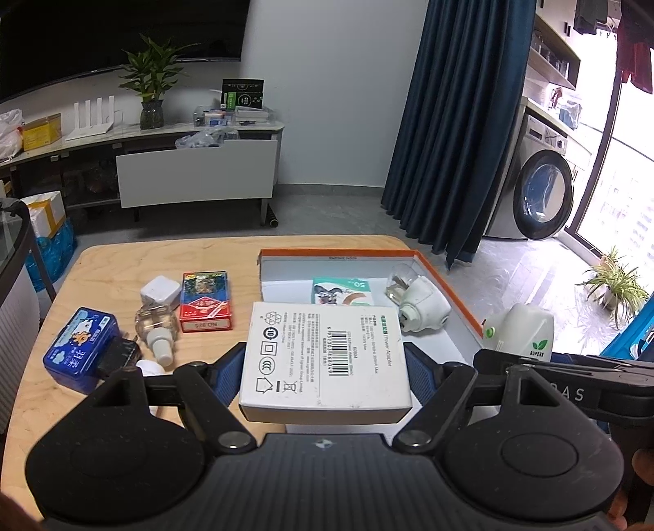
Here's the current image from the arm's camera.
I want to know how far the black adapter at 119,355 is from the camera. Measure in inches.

9.3 in.

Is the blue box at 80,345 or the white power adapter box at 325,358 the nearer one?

The white power adapter box.

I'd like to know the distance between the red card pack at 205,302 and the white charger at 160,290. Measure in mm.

56 mm.

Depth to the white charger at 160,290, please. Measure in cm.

31.3 cm.

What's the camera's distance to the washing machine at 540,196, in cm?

138.8 cm.

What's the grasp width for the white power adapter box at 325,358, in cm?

7.0 cm.

